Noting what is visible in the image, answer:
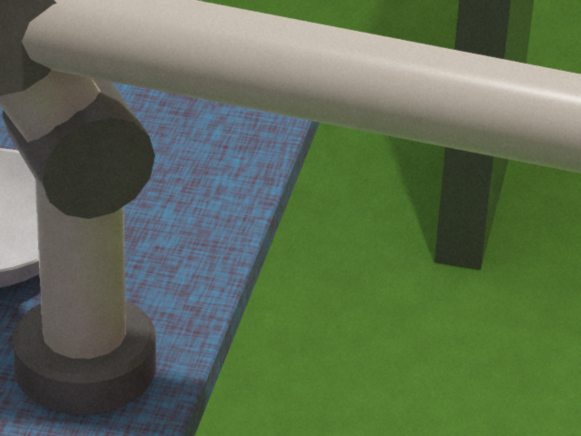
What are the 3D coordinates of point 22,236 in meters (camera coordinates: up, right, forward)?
(-0.014, -0.198, 1.505)

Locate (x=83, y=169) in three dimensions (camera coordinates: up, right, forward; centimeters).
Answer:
(3.0, -12.7, 124.6)

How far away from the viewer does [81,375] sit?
4.389ft

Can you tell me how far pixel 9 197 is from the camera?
1530 mm

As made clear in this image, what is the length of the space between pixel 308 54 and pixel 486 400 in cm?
170.3

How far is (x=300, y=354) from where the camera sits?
9.433 feet

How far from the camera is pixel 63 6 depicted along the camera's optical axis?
46.06 inches

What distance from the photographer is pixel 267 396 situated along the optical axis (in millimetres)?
2801

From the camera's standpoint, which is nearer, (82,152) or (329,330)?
(82,152)

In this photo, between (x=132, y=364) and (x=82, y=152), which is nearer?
(x=82, y=152)

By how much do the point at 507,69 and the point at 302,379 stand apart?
1698 mm

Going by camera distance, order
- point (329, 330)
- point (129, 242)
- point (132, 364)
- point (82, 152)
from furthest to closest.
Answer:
point (329, 330)
point (129, 242)
point (132, 364)
point (82, 152)

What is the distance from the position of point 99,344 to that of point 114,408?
0.045 meters

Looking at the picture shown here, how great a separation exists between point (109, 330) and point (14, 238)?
0.188m

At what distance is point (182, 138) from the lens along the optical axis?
64.08 inches

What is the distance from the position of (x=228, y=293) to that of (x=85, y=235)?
0.201m

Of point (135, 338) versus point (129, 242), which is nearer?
point (135, 338)

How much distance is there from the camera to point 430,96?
3.800 feet

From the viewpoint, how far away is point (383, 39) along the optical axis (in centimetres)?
117.5

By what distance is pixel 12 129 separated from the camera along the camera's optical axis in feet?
4.200

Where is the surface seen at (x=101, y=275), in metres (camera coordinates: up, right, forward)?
(-0.037, -0.122, 1.315)

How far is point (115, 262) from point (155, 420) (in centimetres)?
11.4

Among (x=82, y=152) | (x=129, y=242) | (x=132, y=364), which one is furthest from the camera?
(x=129, y=242)
